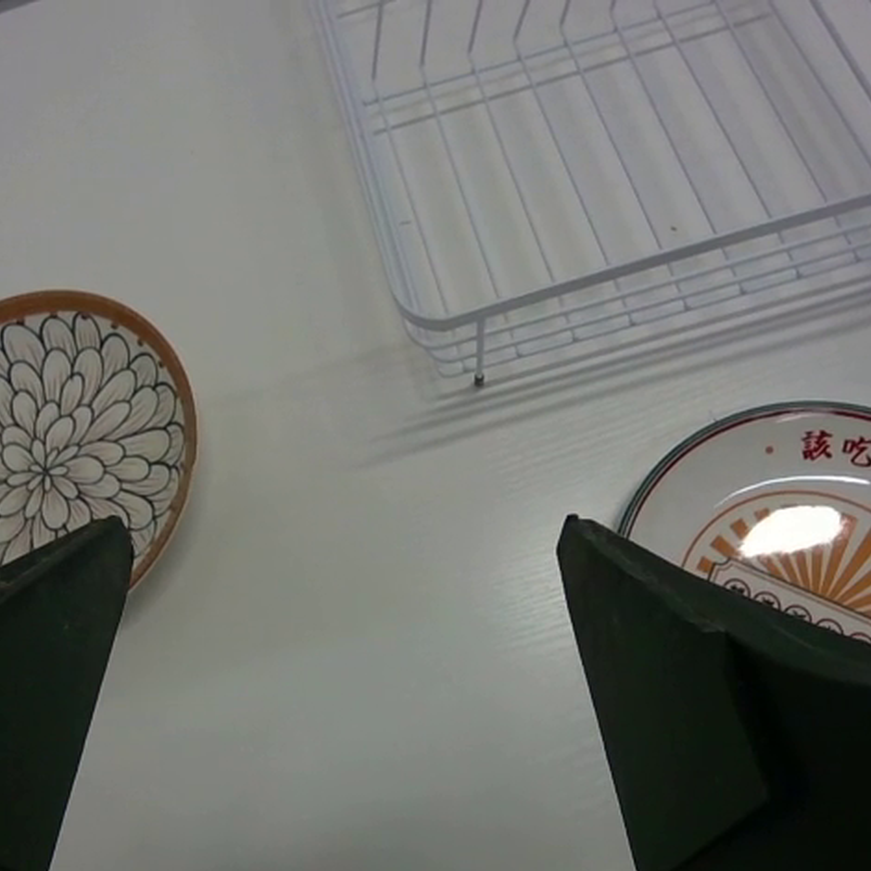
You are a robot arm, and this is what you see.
hand lateral shift for the plate at (39, 421) ... 19 centimetres to the left
forward reach from fingertips to the plate at (39, 421) ... 20 centimetres
